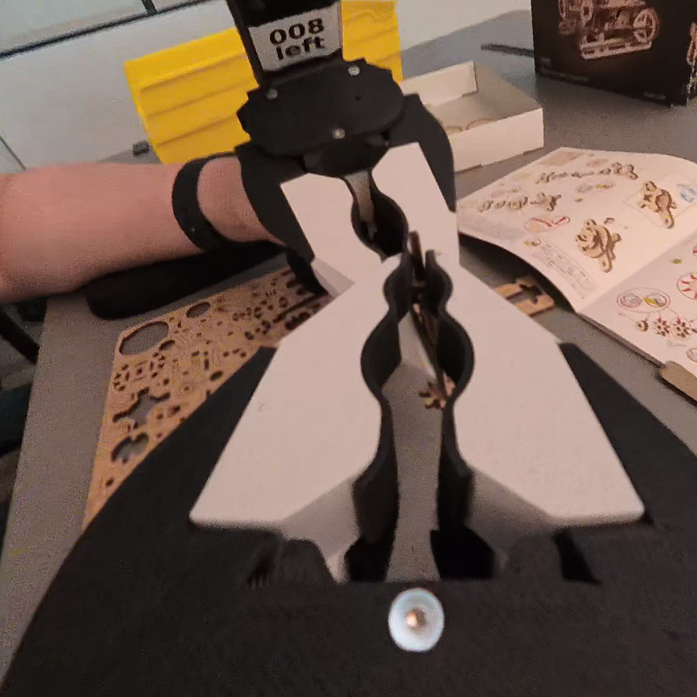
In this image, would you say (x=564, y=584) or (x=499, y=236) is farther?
(x=499, y=236)

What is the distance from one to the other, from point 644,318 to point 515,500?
0.626 ft

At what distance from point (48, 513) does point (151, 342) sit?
11.0 centimetres

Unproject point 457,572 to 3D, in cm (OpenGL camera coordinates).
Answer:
(4.1, -7.7, -16.8)

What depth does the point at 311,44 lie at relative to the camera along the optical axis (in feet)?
0.650

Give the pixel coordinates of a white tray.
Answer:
(488, 114)

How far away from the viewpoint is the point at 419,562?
17.6 centimetres

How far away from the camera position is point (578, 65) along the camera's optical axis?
0.412 meters

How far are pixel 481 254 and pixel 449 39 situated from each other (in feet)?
1.940

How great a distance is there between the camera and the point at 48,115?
2416 mm

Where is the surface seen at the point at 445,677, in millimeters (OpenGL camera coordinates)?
(10, -32, -49)

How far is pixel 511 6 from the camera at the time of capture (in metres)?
2.765

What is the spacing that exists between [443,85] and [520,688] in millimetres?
549

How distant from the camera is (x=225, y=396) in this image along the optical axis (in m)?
0.090

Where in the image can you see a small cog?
(434, 395)

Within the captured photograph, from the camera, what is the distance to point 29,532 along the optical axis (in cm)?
24.8

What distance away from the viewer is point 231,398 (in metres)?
0.090

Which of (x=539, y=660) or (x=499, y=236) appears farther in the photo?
(x=499, y=236)
